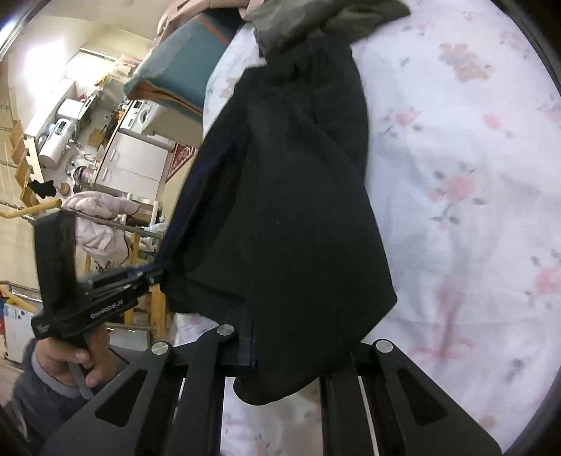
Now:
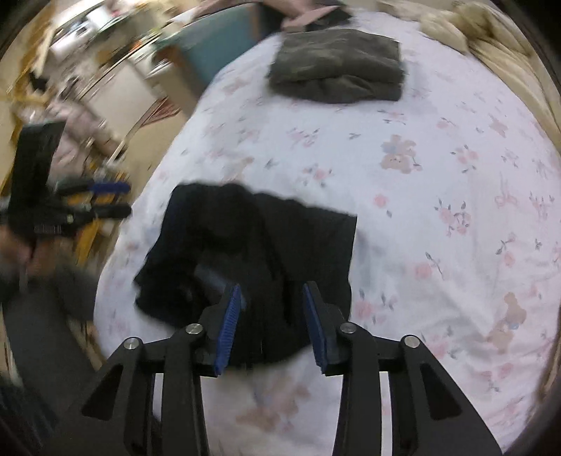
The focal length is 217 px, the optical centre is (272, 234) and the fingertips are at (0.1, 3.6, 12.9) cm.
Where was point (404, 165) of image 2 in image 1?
[478, 71]
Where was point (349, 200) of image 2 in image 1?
[463, 132]
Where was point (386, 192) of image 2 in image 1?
[488, 108]
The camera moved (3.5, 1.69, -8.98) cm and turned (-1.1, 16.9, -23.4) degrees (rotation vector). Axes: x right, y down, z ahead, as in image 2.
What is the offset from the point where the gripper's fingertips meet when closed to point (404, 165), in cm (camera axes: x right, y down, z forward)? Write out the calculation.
In image 1: (478, 71)
Lens distortion: too large to triangulate
Depth ≈ 21.9 cm
Right of the camera ≈ 16.2 cm
Down from the camera ≈ -8.4 cm
Offset = (right, down, depth) − fingertips = (16.2, -8.4, 21.9) − (0.1, 3.6, 12.9) = (16.1, -12.0, 9.0) cm
Would the fingertips close on that exact spot? no
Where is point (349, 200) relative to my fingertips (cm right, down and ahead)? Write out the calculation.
In image 1: (463, 132)
Lens distortion: too large to triangulate
Depth ≈ 22.5 cm
Right of the camera ≈ 8.5 cm
Down from the camera ≈ -3.7 cm
Offset = (right, down, depth) − fingertips = (8.5, -3.7, 22.5) − (0.1, 3.6, 12.9) = (8.4, -7.3, 9.6) cm
Would the fingertips close on that exact spot? no
